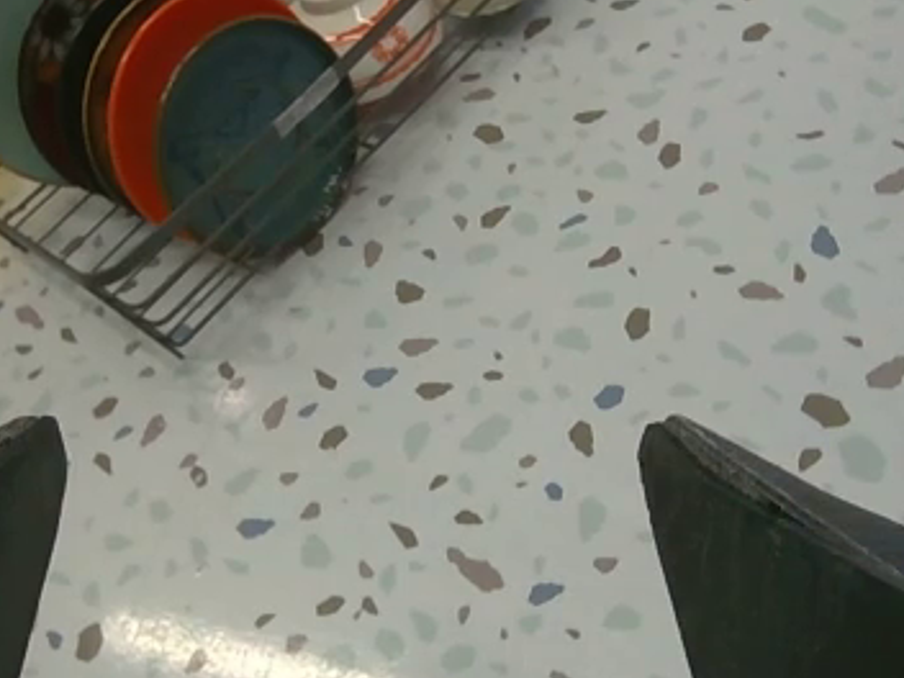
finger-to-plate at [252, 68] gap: 445 millimeters
